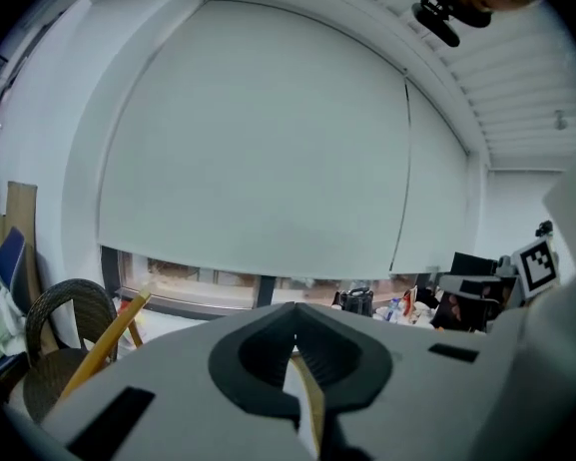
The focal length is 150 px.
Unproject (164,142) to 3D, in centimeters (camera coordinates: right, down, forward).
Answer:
(-53.9, -38.1, 49.3)

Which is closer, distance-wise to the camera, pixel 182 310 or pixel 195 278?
pixel 182 310

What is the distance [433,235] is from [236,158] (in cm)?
176.1

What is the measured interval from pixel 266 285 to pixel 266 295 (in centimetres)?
5.9

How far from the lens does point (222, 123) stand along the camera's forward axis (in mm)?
550

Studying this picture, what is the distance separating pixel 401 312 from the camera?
3.015 feet

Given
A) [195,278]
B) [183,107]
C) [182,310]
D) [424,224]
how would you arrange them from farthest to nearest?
[424,224]
[195,278]
[182,310]
[183,107]

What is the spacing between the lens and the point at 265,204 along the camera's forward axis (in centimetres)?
64.8

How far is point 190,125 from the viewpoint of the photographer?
513 mm

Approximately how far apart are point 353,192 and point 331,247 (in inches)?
12.89

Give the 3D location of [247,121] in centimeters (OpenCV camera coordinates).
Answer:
(-18.5, -48.7, 57.6)

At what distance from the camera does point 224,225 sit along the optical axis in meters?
0.613

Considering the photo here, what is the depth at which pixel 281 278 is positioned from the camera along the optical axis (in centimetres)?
107.4

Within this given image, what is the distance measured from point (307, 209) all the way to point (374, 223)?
45.3 cm

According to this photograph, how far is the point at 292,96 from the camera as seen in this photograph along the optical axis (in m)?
0.608

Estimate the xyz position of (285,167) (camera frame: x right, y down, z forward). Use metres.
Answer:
(-0.015, -0.286, 0.649)

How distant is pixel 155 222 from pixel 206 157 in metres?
0.353

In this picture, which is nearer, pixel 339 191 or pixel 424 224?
pixel 339 191

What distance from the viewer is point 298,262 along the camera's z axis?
72.6 centimetres

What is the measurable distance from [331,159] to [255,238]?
0.545 metres

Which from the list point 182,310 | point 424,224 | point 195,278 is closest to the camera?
point 182,310

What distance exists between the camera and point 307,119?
2.115ft

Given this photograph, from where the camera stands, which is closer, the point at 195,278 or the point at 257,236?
the point at 257,236
